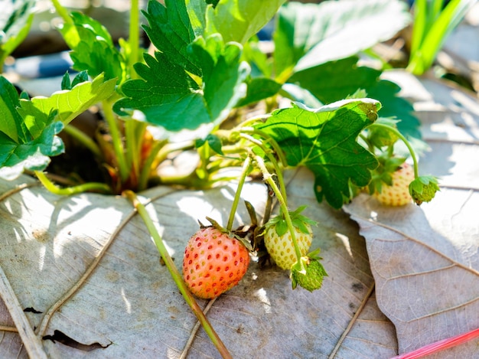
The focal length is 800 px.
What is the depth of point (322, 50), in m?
0.460
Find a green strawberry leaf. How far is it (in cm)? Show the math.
Location: (181, 89)
Edges: (114, 109), (249, 69)
Size in pixels = √((249 − 114)² + (109 − 69)²) = 141 px
True size ≈ 5.9 cm
Depth = focal length × true size / size in pixels = 800 × 5.9 / 141 = 33.5 cm
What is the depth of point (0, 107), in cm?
35.3
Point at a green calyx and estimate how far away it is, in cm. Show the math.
Location: (294, 220)
Edges: (265, 224), (317, 222)
Size in pixels = √((317 − 265)² + (224 − 222)²) = 52 px
True size ≈ 2.3 cm
Depth = focal length × true size / size in pixels = 800 × 2.3 / 52 = 35.4 cm
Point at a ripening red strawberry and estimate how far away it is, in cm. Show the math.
Location: (213, 262)
Edges: (197, 296), (227, 234)
Size in pixels = √((227 − 197)² + (296 − 234)²) = 69 px
True size ≈ 3.0 cm
Depth = focal length × true size / size in pixels = 800 × 3.0 / 69 = 34.8 cm
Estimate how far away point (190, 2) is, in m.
0.355
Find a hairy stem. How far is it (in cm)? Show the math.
Location: (115, 139)
Edges: (105, 99), (125, 179)
Size in pixels = √((125 − 105)² + (179 − 99)²) = 82 px
True size ≈ 4.5 cm
Depth = focal length × true size / size in pixels = 800 × 4.5 / 82 = 43.9 cm
